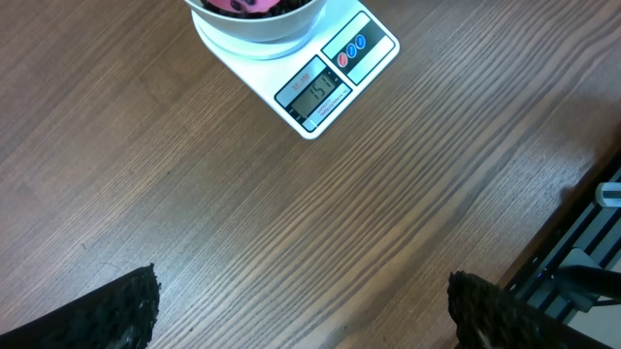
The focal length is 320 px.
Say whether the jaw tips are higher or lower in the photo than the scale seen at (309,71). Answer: In the photo, the jaw tips appear lower than the scale seen at (309,71).
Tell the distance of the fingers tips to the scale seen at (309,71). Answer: Something like 0.277m.
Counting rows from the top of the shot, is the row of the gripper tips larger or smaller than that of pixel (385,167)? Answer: The row number is larger for the gripper tips.
